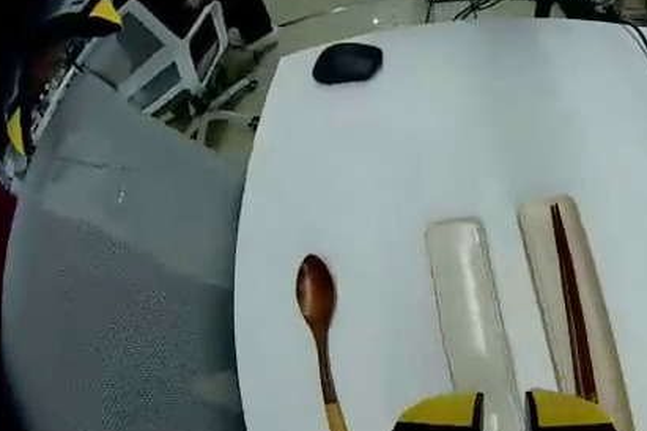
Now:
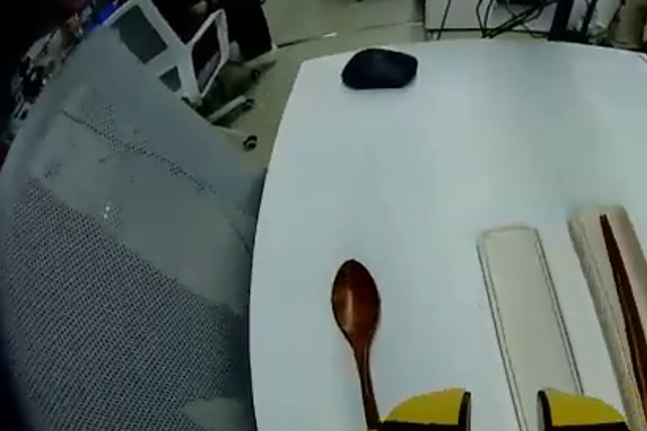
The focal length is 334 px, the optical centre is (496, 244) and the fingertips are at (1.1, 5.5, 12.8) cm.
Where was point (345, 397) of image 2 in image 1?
[308, 377]
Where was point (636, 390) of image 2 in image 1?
[574, 385]
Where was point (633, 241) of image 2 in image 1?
[581, 232]
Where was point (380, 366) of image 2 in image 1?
[336, 349]
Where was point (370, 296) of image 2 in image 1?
[328, 287]
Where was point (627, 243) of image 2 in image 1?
[576, 234]
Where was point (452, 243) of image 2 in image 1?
[403, 235]
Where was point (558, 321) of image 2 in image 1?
[496, 312]
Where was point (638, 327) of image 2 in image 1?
[580, 322]
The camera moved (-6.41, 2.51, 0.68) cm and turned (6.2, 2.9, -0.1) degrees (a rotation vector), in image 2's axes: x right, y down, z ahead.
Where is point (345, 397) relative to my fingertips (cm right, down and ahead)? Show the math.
In image 1: (308, 377)
Lens distortion: too large to triangulate
Depth ≈ 21.8 cm
Right of the camera ≈ -11.6 cm
Down from the camera ≈ 11.8 cm
From the fingertips = (right, down, depth) - fingertips = (-11.6, 11.8, 21.8) - (1.1, 5.5, 12.8) = (-12.7, 6.3, 9.0) cm
Is that point where the fingertips would close? no
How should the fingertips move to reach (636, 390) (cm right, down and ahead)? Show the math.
In image 1: (574, 385)
Lens distortion: too large to triangulate
Depth ≈ 23.7 cm
Right of the camera ≈ 11.5 cm
Down from the camera ≈ 12.0 cm
From the fingertips = (right, down, depth) - fingertips = (11.5, 12.0, 23.7) - (1.1, 5.5, 12.8) = (10.4, 6.5, 10.9) cm
Is that point where the fingertips would close? no
